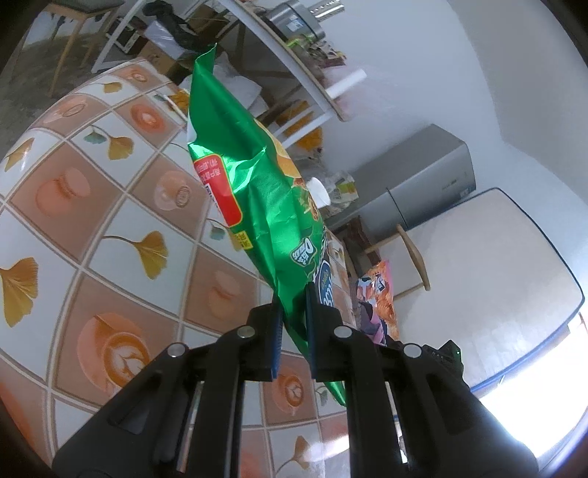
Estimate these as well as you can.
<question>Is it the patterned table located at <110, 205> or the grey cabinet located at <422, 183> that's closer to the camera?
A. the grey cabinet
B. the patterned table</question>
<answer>B</answer>
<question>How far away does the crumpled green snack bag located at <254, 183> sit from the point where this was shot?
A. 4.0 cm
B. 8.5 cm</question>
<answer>B</answer>
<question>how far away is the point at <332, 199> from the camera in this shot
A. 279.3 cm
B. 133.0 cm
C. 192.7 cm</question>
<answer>C</answer>
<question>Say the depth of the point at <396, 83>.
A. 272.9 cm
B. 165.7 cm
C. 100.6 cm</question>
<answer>B</answer>
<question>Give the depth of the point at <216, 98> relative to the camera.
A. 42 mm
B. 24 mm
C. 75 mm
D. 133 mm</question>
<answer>C</answer>
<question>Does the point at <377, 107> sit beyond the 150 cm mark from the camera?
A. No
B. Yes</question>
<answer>A</answer>
